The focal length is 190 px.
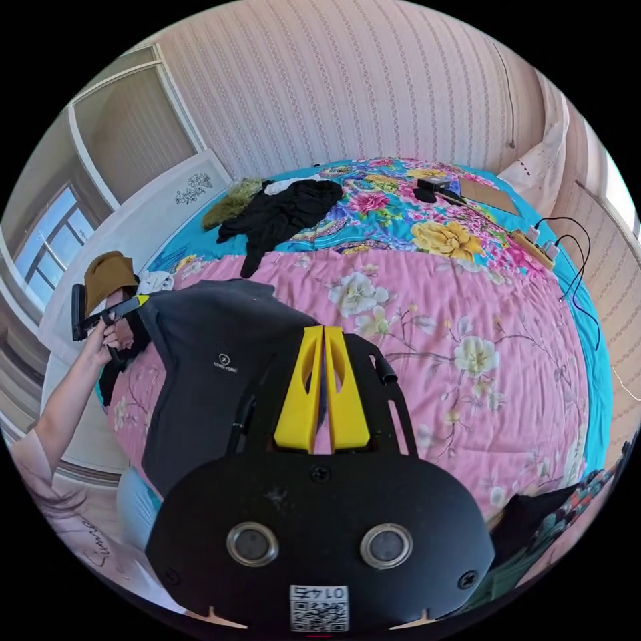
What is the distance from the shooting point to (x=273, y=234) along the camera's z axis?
0.56 m

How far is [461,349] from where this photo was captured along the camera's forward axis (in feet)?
0.87

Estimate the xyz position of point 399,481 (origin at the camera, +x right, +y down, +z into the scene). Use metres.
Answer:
(0.023, 0.045, 0.040)

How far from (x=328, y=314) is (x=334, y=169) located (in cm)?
105.2

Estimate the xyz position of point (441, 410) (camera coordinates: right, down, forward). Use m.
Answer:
(0.181, 0.125, 0.232)

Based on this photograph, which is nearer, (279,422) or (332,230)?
(279,422)

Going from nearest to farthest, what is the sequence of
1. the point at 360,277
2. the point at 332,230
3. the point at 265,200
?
the point at 360,277
the point at 332,230
the point at 265,200

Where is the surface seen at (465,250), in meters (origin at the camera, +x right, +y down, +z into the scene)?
(0.373, -0.198, 0.376)

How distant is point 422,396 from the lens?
0.820 feet

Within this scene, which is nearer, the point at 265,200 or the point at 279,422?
the point at 279,422

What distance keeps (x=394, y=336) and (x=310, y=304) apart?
0.575 ft

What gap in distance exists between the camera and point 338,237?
504 mm

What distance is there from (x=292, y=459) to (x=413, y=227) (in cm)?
58.7

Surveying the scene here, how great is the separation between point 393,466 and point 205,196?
5.647 ft

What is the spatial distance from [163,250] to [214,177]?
74.2 centimetres

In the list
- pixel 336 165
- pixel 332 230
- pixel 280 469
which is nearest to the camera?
pixel 280 469

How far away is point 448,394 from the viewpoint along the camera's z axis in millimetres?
240

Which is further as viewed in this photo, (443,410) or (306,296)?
(306,296)

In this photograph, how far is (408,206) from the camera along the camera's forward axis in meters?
0.51

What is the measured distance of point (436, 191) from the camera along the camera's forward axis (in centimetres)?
52.9

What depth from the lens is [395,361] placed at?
11.10 inches

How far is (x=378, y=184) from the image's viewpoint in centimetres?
64.5

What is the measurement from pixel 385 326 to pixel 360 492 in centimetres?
29.9
